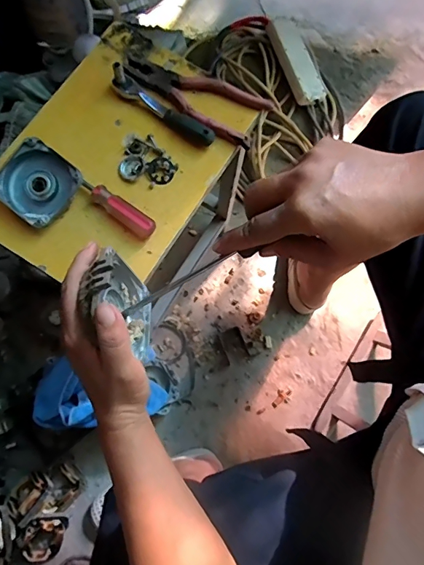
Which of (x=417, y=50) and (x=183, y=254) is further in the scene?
(x=417, y=50)

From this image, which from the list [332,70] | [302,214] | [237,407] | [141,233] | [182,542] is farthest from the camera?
[332,70]

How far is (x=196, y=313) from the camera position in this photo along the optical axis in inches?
36.06

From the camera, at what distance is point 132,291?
402mm

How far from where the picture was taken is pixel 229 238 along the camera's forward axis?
32.9 cm

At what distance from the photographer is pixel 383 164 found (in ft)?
0.941

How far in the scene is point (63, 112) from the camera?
1.747 feet

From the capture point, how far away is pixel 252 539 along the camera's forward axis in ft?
1.344

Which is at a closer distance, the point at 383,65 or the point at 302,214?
the point at 302,214

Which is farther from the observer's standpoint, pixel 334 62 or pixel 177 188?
pixel 334 62

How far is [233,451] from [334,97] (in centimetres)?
85.4

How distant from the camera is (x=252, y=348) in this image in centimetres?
89.7

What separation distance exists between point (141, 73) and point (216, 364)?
571mm

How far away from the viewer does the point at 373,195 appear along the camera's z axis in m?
0.280

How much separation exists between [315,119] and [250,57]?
0.236 metres

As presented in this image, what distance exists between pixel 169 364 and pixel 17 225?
1.587 ft

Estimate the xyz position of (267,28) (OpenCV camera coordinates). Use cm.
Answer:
(13.5, -62.4, 103.5)

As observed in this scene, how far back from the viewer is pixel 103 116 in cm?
53.6

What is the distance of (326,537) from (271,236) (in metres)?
0.379

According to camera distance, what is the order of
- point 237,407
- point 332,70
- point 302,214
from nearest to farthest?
point 302,214 < point 237,407 < point 332,70

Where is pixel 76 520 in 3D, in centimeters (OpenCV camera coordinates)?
(-26.0, 45.6, 80.5)

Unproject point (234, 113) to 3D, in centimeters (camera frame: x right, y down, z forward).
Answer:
(2.9, -21.4, 53.5)

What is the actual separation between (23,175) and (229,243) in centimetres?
29.2
